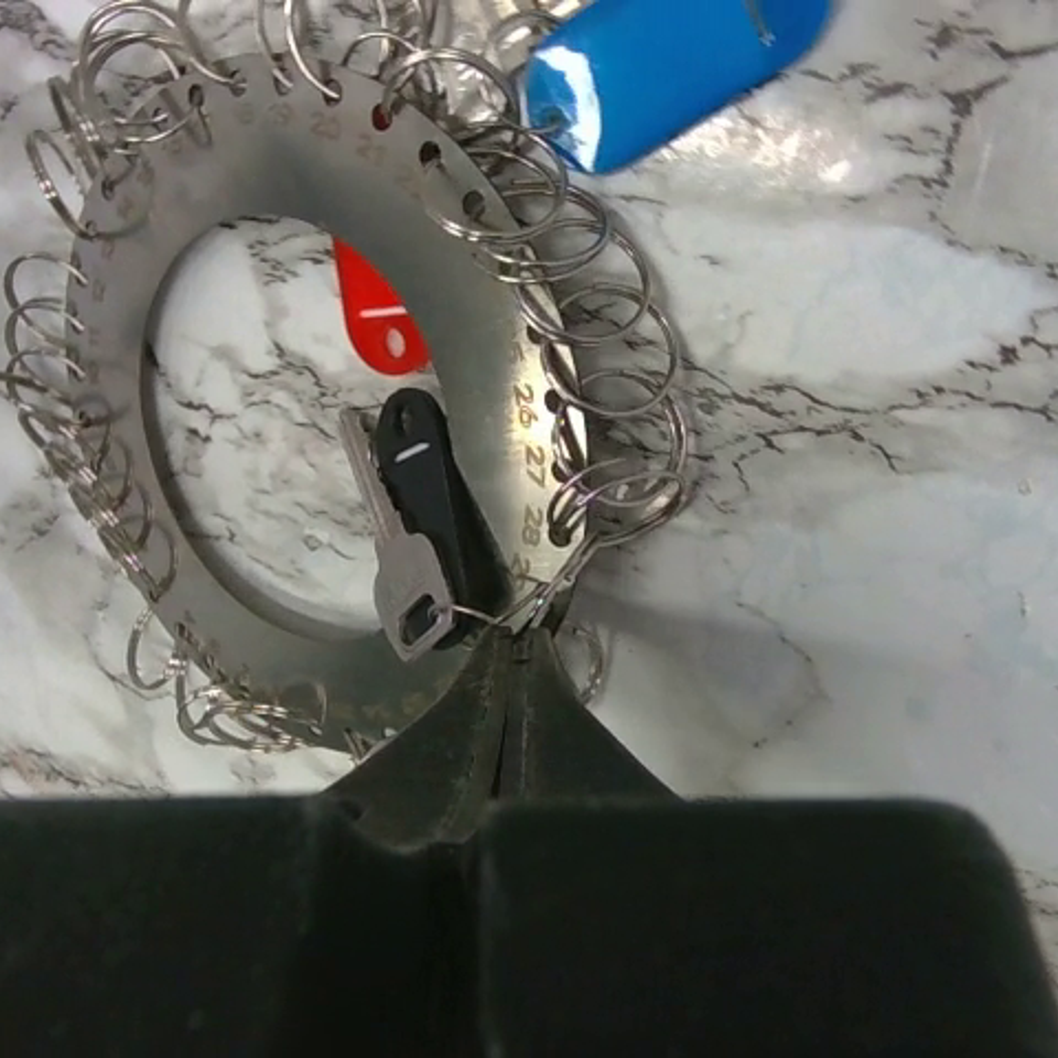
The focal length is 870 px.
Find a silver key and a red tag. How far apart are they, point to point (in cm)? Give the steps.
Silver key: at (411, 585), depth ≈ 16.7 cm
Red tag: at (386, 340), depth ≈ 16.4 cm
Offset across the image ≈ 4.7 cm
Depth offset = 16.7 − 16.4 = 0.3 cm
Straight-line distance = √(offset across the image² + depth offset²) = √(4.7² + 0.3²) = 4.7 cm
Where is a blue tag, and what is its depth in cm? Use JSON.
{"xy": [631, 71], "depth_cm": 12.9}
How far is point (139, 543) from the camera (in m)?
0.21
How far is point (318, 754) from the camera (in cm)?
21.1
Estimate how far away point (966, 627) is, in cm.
13.7
